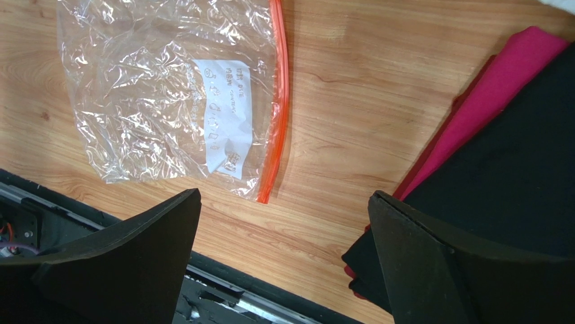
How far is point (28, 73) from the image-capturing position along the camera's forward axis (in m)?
0.426

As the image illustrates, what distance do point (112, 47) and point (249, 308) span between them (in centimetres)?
37.9

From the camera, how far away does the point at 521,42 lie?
214 millimetres

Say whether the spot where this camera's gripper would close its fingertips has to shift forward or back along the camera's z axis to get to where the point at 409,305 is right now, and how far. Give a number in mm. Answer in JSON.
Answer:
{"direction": "back", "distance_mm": 50}

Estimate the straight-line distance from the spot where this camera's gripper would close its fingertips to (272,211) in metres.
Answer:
0.193

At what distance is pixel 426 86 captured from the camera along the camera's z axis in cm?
26.4

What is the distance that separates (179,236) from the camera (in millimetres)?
120

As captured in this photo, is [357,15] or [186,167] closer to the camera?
[357,15]

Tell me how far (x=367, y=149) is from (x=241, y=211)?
6.52 inches

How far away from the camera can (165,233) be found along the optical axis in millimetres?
106

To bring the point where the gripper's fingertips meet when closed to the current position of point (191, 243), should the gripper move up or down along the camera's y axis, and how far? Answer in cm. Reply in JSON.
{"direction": "down", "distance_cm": 2.1}

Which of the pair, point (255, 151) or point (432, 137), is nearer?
point (432, 137)

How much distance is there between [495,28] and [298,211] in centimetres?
24.8

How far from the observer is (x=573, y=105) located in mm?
199

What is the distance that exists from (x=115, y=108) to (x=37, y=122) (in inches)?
6.36

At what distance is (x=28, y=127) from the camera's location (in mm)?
447

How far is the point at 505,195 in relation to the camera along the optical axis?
22.2cm

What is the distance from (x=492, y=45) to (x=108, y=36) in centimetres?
42.6

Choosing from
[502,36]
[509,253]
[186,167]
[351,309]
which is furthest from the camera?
[186,167]

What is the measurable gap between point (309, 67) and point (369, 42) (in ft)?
0.202

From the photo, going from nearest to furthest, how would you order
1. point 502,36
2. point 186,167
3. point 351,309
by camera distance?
point 502,36 < point 351,309 < point 186,167

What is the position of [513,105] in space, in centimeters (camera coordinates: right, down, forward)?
(17.3, -4.2, 21.5)

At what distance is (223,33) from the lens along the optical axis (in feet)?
1.041

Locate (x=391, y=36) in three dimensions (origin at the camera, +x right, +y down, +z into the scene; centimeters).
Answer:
(10.0, -11.5, 26.6)

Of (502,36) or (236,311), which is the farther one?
(236,311)

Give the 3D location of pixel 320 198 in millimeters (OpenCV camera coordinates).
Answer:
(40, 40, 316)

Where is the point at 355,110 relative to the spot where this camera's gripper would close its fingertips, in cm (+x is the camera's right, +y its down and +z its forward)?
(7.1, -6.7, 13.8)
